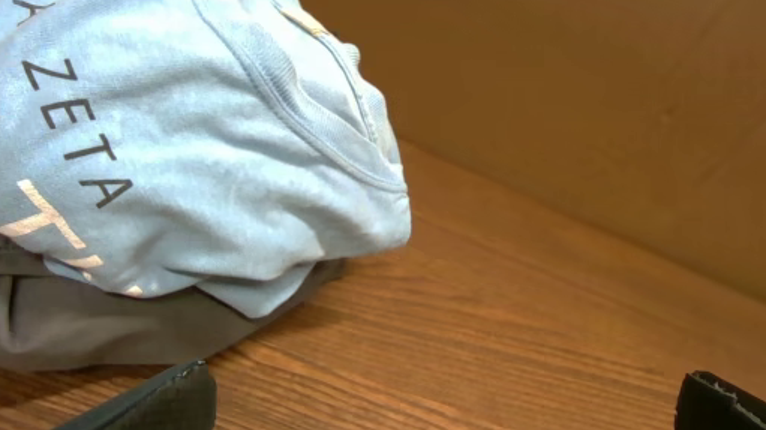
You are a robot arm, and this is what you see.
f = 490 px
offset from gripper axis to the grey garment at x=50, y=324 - left 15.9 cm, down 5.0 cm
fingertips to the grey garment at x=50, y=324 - 18.6 cm
